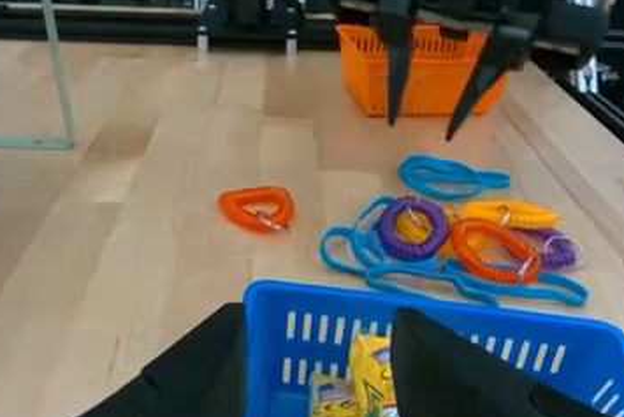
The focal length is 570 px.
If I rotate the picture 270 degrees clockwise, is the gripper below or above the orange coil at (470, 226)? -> below
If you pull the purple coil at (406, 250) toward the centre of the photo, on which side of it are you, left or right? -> left
